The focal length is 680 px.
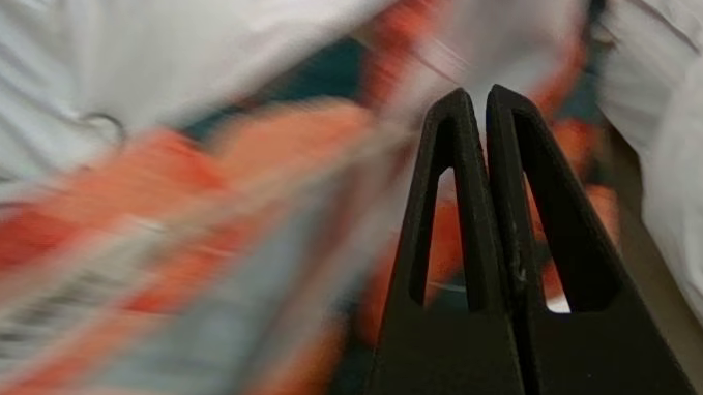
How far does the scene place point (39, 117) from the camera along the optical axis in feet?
2.856

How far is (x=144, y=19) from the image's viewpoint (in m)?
0.845

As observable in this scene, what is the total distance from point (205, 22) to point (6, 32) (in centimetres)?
23.6

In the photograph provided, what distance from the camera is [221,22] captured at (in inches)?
33.76

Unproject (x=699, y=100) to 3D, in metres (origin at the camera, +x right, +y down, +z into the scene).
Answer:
(0.666, -0.184, 1.211)

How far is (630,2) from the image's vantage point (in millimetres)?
1524

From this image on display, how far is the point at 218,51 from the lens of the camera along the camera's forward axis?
86.1 cm

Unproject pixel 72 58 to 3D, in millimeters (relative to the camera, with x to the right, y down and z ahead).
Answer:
(-340, -174, 856)

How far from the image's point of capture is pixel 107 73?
86.2cm

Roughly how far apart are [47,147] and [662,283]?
1.377m

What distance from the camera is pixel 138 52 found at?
0.853 meters

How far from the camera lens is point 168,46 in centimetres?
85.2

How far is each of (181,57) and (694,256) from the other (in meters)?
0.913
